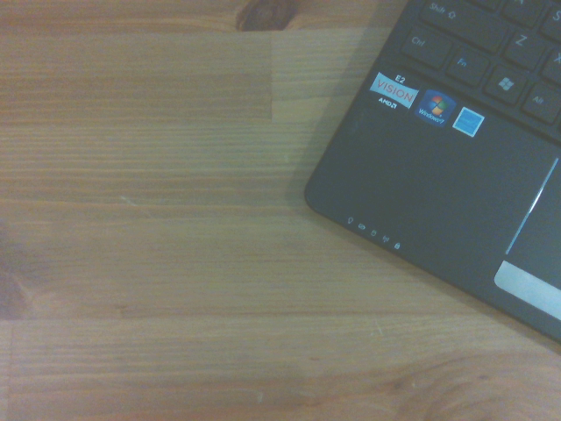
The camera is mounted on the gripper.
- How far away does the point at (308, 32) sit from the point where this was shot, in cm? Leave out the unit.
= 24
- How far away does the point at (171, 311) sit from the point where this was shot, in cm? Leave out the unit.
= 22
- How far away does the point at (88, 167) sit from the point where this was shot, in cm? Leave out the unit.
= 23
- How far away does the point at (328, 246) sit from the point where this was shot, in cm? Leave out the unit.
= 22
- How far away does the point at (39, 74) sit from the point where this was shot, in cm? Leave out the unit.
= 24
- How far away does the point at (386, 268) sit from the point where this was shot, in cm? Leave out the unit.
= 22
